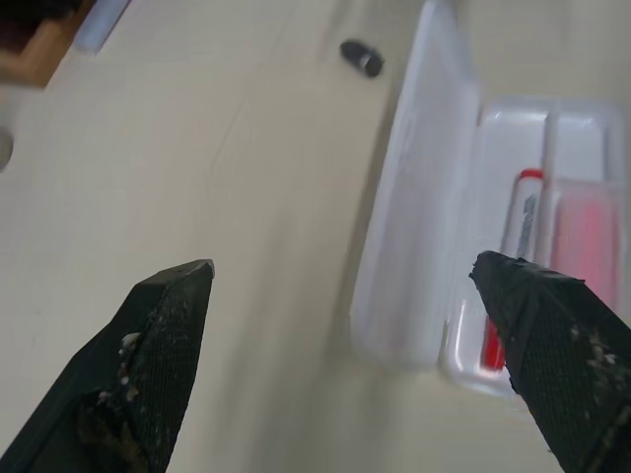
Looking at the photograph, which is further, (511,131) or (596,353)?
(511,131)

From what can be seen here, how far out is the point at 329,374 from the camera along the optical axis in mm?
250

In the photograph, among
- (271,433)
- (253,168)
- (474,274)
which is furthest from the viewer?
(253,168)

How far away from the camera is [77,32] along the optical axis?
0.461 m

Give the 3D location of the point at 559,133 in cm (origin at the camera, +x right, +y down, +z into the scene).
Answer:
(17.3, -7.4, 27.3)

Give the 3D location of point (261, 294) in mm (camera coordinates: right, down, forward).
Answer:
(-39, 41, 283)

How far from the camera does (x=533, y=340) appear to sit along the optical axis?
7.6cm

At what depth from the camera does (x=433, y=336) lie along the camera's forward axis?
0.237 meters

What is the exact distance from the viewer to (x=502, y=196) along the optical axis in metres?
0.266

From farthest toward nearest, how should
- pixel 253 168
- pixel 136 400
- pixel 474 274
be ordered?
pixel 253 168
pixel 474 274
pixel 136 400

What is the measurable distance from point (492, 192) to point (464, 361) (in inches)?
4.61

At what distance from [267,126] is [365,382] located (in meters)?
0.225

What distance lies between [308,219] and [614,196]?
0.206 meters

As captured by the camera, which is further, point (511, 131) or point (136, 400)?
point (511, 131)

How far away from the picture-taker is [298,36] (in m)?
0.373

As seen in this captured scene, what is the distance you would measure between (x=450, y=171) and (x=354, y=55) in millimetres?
138

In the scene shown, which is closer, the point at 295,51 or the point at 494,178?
the point at 494,178

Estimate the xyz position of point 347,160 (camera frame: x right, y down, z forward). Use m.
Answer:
(0.025, -0.062, 0.309)

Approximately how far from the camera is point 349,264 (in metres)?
0.276

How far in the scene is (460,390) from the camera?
0.755 ft

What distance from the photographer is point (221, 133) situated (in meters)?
0.351

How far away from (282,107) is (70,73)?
10.89 inches
